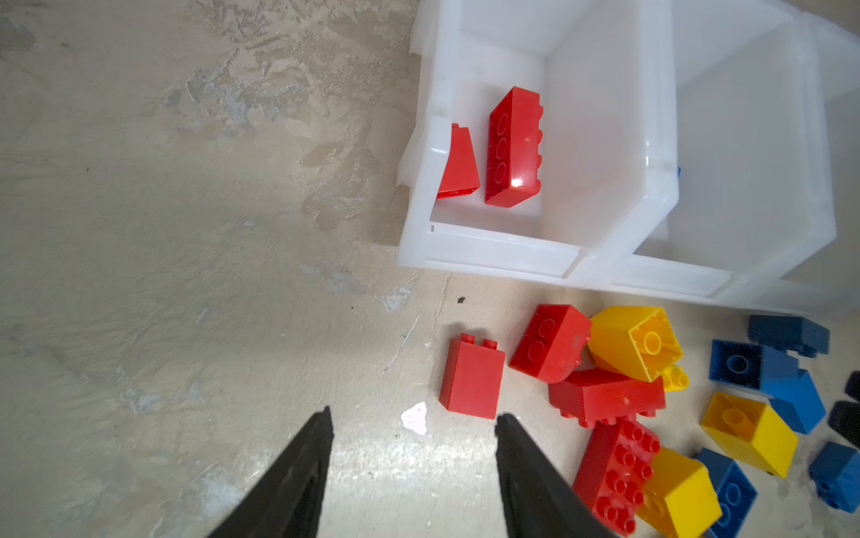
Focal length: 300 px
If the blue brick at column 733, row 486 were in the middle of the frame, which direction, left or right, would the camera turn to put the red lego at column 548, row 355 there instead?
left

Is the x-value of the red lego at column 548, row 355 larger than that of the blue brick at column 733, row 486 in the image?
no

